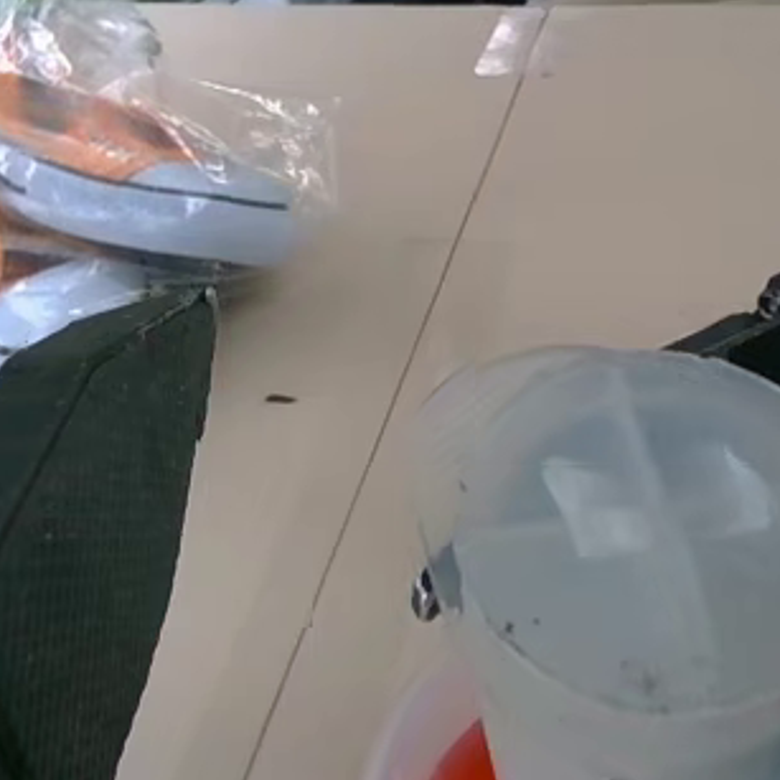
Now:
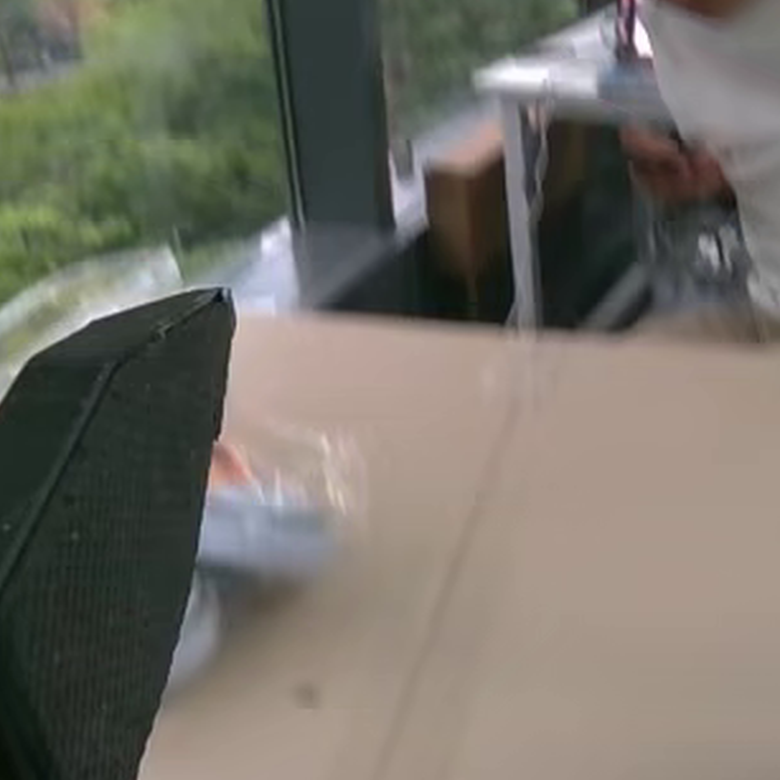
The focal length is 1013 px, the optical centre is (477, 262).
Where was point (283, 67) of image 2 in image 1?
out of view
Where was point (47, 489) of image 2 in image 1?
on the gripper
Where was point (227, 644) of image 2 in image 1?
hidden
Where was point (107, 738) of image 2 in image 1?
on the gripper
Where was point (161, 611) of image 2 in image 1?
on the gripper
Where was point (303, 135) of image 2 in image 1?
out of view
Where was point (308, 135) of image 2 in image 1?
out of view
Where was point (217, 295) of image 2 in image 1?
on the gripper
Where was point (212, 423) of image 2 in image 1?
on the gripper
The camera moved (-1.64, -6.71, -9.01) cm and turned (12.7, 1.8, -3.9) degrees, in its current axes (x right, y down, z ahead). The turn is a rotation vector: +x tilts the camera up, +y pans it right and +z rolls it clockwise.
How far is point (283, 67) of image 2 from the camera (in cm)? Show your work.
Same point in image 1: out of view, so can't triangulate
Depth ~ 137.9 cm
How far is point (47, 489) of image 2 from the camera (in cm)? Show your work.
Same point in image 1: it moves with the camera, so can't triangulate
Depth ~ 6.4 cm
